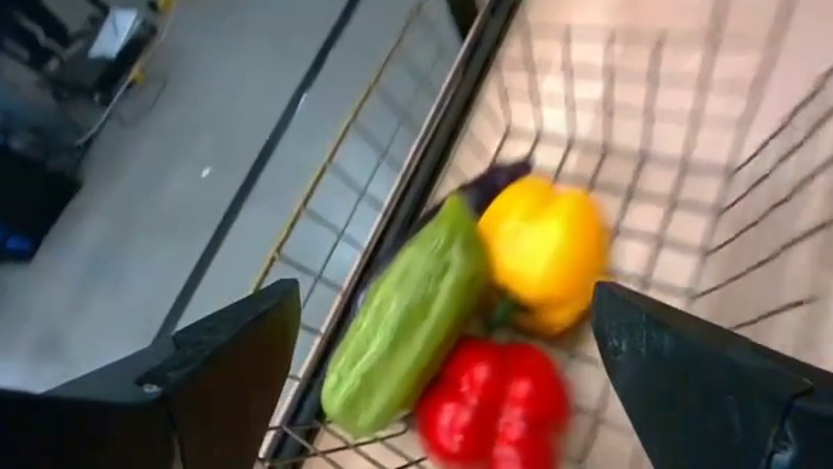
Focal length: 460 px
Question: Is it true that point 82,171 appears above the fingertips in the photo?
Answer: yes

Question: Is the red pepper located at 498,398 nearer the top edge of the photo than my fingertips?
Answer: no

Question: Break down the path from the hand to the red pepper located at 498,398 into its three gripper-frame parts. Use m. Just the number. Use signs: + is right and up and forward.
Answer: [0.031, -0.098, 0.077]

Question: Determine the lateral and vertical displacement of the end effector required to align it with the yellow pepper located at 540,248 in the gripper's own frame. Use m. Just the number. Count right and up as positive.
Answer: [0.059, -0.043]

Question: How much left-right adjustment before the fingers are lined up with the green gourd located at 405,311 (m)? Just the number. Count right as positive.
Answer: -0.012

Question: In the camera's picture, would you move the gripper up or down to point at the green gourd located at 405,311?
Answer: down

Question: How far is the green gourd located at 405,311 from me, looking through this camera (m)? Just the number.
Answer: 0.216

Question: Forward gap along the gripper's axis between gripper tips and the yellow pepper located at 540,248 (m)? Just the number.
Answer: 0.128

